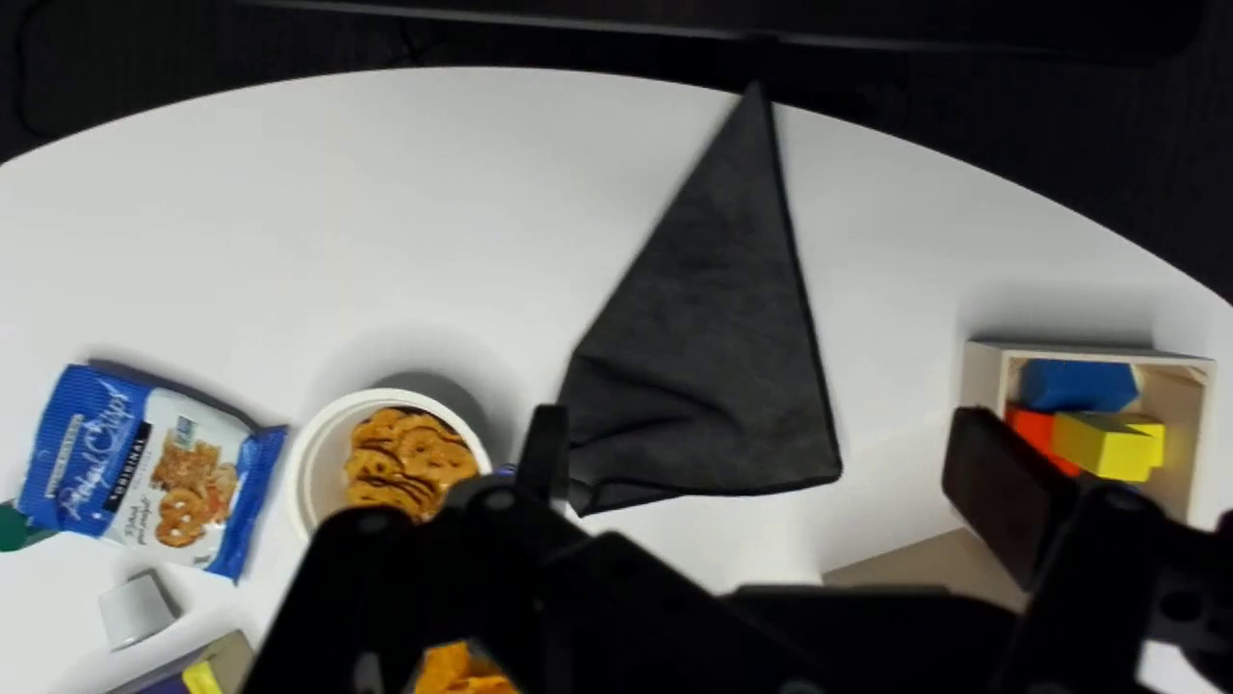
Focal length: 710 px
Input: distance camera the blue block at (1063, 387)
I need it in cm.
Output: 47.7
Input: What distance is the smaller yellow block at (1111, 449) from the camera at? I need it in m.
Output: 0.452
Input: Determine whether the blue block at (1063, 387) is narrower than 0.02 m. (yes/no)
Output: no
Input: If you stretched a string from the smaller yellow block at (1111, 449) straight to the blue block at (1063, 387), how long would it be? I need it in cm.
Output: 4.8
